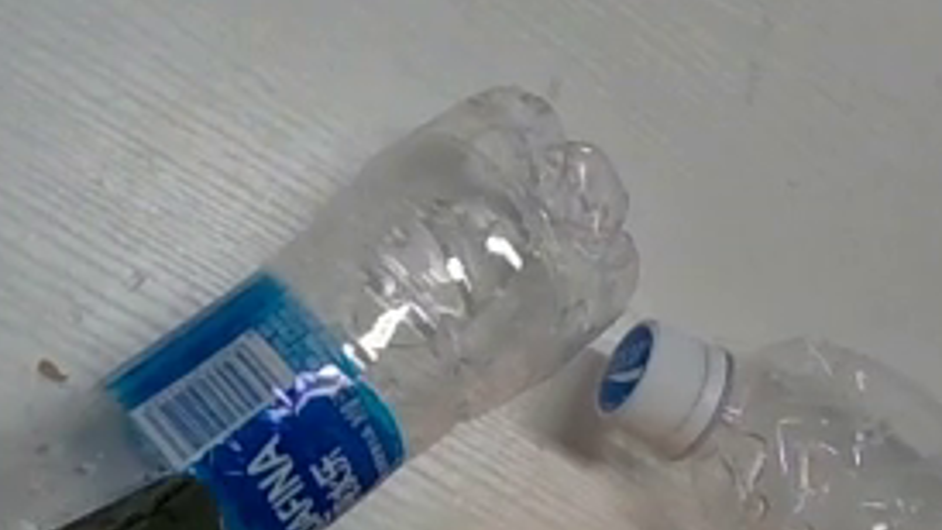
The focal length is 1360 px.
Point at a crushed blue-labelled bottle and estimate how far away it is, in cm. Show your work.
Pixel: (469, 263)
Opposite edges: (195, 319), (331, 517)
Size in the image = √((331 - 195)² + (517 - 319)²) = 240 px
True size ≈ 5.2 cm
Distance from the camera = focal length · true size / size in the image = 1360 · 5.2 / 240 = 29.5 cm
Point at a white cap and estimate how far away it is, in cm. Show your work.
Pixel: (658, 390)
Opposite edges: (609, 360), (714, 412)
Size in the image = √((714 - 609)² + (412 - 360)²) = 117 px
True size ≈ 3.0 cm
Distance from the camera = focal length · true size / size in the image = 1360 · 3.0 / 117 = 34.9 cm
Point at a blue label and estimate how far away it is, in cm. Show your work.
Pixel: (245, 400)
Opposite edges: (186, 324), (335, 518)
Size in the image = √((335 - 186)² + (518 - 324)²) = 245 px
True size ≈ 5.2 cm
Distance from the camera = focal length · true size / size in the image = 1360 · 5.2 / 245 = 28.9 cm
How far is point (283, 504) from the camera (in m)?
0.283
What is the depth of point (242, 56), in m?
0.344
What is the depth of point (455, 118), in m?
0.319
